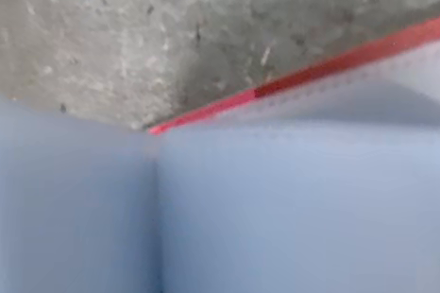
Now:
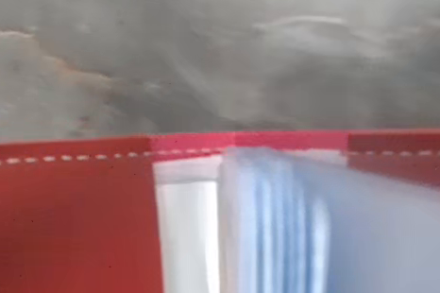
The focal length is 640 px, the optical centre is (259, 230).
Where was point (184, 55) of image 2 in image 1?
out of view
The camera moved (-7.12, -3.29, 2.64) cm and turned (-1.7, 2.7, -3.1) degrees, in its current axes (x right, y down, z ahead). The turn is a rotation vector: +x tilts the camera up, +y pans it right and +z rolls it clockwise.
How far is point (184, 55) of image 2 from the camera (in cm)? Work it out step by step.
Same point in image 1: out of view, so can't triangulate
Depth by eye: about 13.0 cm
